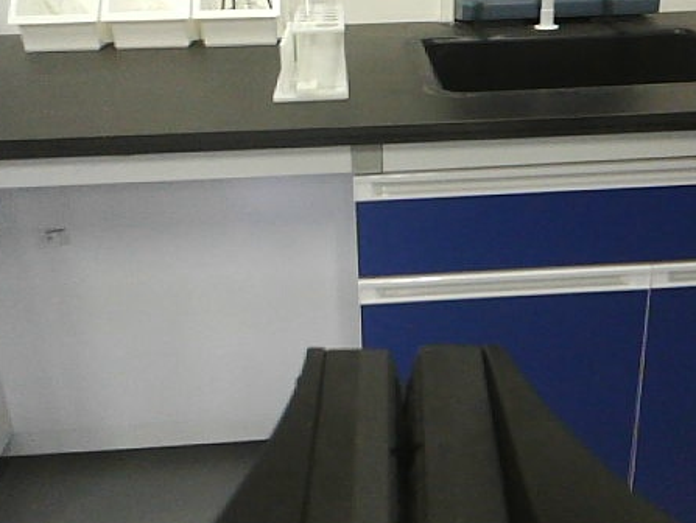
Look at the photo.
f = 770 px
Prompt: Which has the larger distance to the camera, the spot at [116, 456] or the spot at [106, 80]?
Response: the spot at [116, 456]

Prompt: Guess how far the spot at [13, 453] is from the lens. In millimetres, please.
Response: 1542 millimetres

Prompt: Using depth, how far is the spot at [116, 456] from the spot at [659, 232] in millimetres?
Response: 1083 millimetres

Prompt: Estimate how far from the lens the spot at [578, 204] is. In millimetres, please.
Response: 963 millimetres

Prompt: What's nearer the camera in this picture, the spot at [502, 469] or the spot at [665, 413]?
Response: the spot at [502, 469]

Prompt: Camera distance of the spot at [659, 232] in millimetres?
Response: 980 millimetres

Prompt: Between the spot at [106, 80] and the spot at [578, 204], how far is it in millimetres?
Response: 719 millimetres

